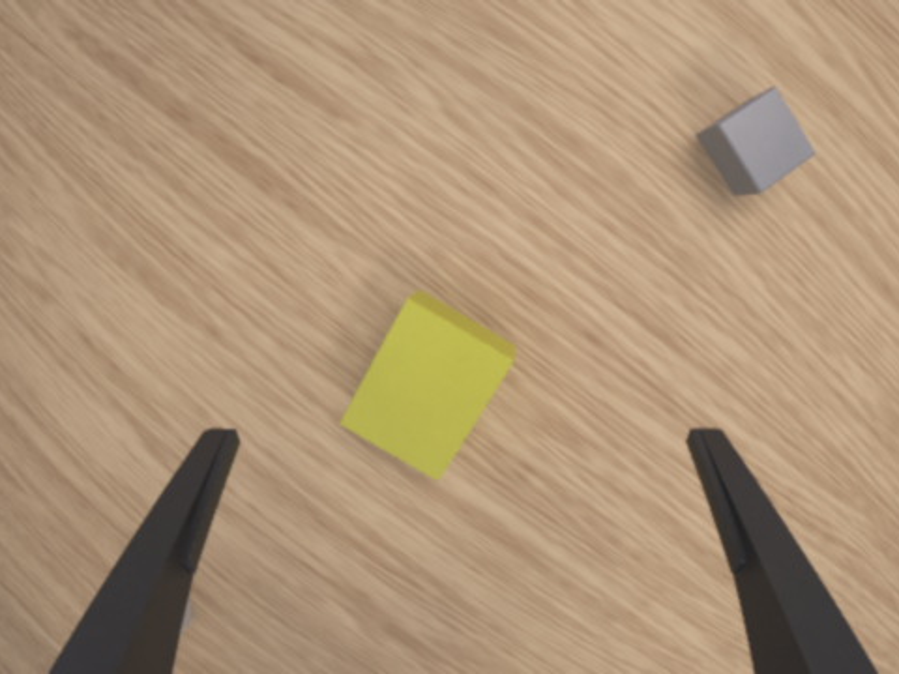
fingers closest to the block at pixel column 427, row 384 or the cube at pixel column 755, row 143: The block
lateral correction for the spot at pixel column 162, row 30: Left: 14 cm
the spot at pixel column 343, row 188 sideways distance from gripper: Left: 5 cm
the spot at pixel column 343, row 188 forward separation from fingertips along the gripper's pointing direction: 13 cm
